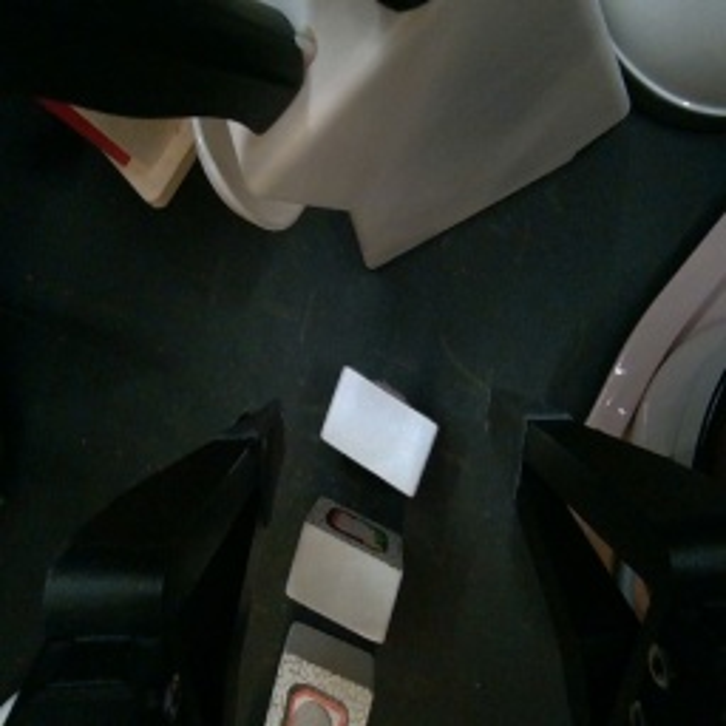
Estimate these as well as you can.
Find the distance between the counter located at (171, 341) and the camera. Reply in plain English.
The camera sees the counter located at (171, 341) at a depth of 20.7cm.
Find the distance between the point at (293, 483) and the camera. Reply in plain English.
The camera sees the point at (293, 483) at a depth of 19.7cm.
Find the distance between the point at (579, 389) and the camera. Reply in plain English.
The camera sees the point at (579, 389) at a depth of 18.1cm.
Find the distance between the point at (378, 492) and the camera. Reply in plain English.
The camera sees the point at (378, 492) at a depth of 19.1cm.
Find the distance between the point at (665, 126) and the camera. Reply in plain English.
The camera sees the point at (665, 126) at a depth of 17.7cm.
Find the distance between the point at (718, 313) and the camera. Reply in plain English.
The camera sees the point at (718, 313) at a depth of 16.8cm.
